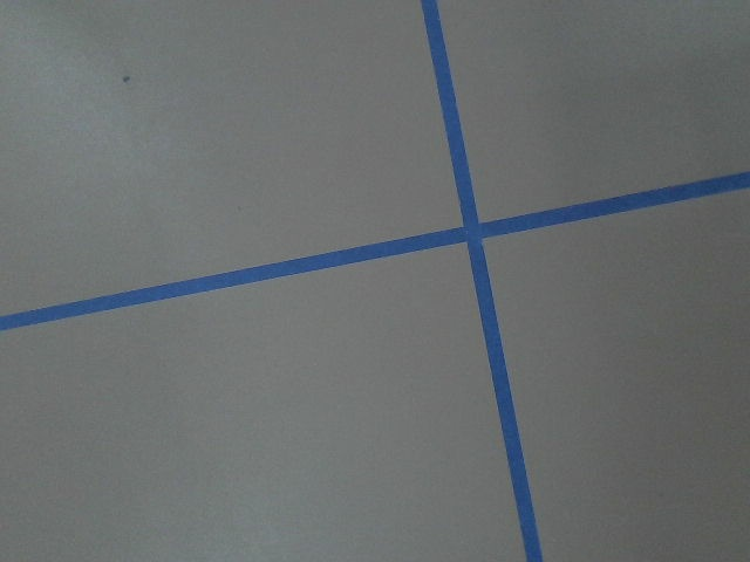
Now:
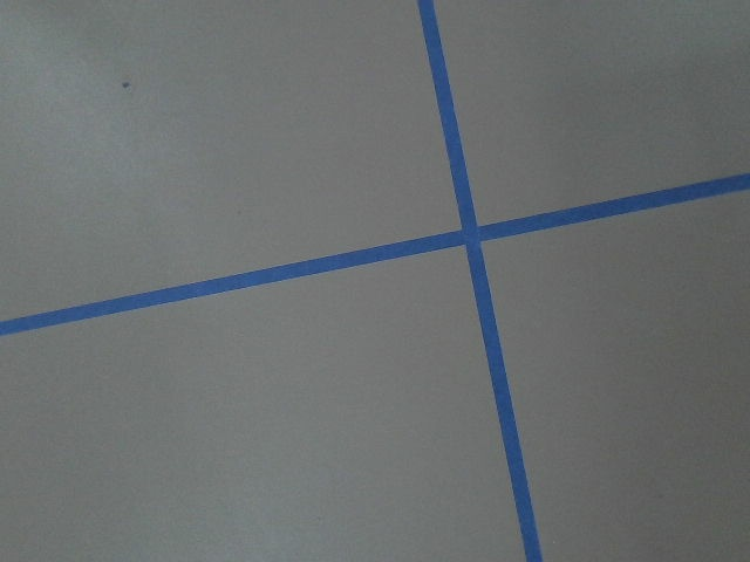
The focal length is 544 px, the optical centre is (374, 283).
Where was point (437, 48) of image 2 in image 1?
[440, 44]
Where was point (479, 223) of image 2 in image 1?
[481, 219]
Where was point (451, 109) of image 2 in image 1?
[453, 105]
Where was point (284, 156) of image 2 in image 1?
[285, 151]
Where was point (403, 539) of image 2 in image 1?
[403, 536]
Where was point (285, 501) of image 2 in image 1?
[284, 498]
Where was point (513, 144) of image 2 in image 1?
[515, 141]
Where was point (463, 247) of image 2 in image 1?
[464, 244]
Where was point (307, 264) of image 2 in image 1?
[308, 260]
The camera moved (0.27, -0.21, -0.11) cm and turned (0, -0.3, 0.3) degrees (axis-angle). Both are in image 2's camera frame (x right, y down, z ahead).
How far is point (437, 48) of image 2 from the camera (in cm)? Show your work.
Match in image 1: (440, 44)
Lens distortion: small
Without the rotation = (440, 44) rotated by (0, 0.3, -0.3) degrees = (442, 43)
Disparity in x = 442 − 437 = 5 px, too small to triangulate
Estimated depth ≈ 36.1 cm
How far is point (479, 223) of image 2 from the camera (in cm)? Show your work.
Match in image 1: (481, 219)
Lens distortion: small
Without the rotation = (481, 219) rotated by (0, 0.3, -0.3) degrees = (484, 218)
Disparity in x = 484 − 479 = 5 px, too small to triangulate
Estimated depth ≈ 35.8 cm
